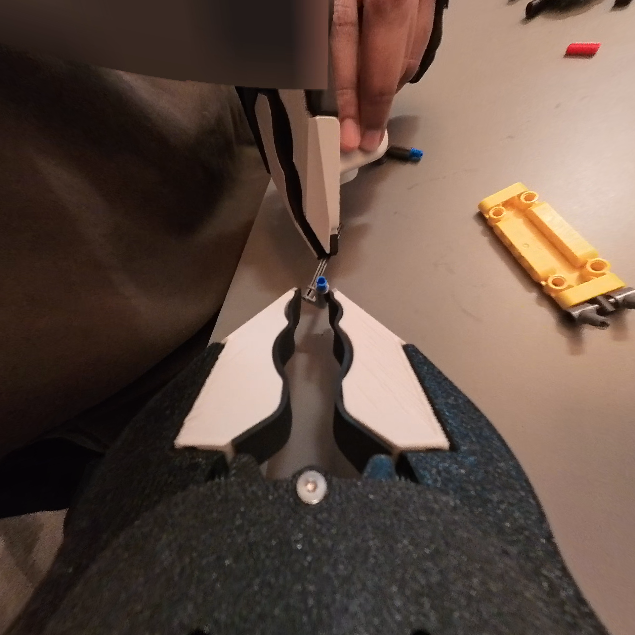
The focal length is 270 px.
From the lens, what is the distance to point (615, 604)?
0.297ft

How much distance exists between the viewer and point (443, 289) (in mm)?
151

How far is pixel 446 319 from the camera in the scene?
0.475 feet

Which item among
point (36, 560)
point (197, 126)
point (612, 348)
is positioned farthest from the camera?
point (36, 560)

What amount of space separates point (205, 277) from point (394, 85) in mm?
175

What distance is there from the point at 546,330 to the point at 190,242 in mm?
241

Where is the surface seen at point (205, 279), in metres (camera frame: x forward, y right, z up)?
(0.217, -0.091, 0.031)

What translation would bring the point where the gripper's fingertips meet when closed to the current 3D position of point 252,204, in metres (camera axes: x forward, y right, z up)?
(0.111, -0.065, 0.097)

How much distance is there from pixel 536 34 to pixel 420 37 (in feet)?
0.391

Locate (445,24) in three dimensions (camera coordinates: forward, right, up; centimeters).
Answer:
(22.7, 10.9, 25.0)

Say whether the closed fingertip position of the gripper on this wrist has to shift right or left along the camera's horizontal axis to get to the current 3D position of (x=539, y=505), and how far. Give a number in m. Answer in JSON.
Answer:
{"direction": "right", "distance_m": 0.044}

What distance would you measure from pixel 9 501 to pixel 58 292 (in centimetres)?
49.4

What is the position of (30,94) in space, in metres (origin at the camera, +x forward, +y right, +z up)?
(0.147, -0.159, 0.124)

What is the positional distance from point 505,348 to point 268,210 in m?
0.204

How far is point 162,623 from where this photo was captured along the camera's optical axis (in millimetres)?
37

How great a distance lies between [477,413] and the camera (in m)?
0.071

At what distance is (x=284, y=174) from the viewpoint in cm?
15.2

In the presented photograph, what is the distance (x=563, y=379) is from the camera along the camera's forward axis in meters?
0.116

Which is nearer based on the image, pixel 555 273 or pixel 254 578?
pixel 254 578

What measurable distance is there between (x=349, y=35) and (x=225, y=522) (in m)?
0.179

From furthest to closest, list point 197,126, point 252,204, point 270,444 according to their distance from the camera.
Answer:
point 252,204, point 197,126, point 270,444

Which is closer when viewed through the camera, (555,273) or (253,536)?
(253,536)

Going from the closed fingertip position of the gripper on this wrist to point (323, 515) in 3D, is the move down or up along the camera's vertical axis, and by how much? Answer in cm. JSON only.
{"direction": "down", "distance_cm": 5.1}

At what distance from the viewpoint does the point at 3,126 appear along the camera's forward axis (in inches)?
5.54

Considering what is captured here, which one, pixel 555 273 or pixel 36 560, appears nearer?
pixel 555 273

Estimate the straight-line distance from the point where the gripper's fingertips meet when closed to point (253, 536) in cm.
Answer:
12.0

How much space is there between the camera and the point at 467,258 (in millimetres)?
151
